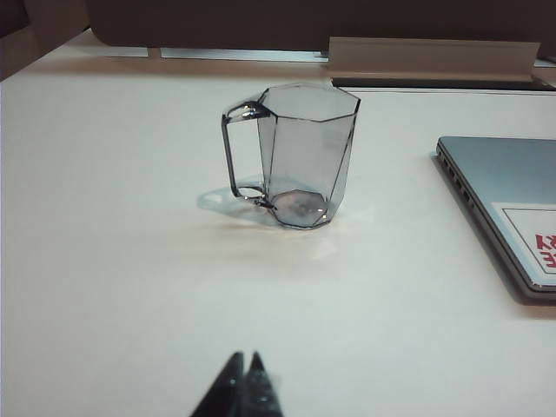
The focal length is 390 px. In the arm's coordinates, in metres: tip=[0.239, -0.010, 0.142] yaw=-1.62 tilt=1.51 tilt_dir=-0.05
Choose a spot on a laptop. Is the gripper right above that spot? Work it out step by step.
Laptop: pixel (507, 203)
Spot straight below the gripper: below the image
Error right in the image: about 0.198 m
Error up in the image: about 0.234 m
Image right, in the arm's axes = (cos(yaw), sin(yaw)) = (cos(-1.62), sin(-1.62)) = (-0.049, -0.999)
Image up, in the arm's axes = (-sin(yaw), cos(yaw)) = (0.999, -0.049)
Move = error right * image right + error up * image up = 0.198 * (-0.049, -0.999) + 0.234 * (0.999, -0.049) = (0.224, -0.209) m
Target = tip + move = (0.239, -0.010) + (0.224, -0.209) = (0.463, -0.219) m
Distance to move = sqrt(0.224^2 + (-0.209)^2) = 0.306 m
Lined up (within 0.02 m)? 0.306 >= 0.02, so no
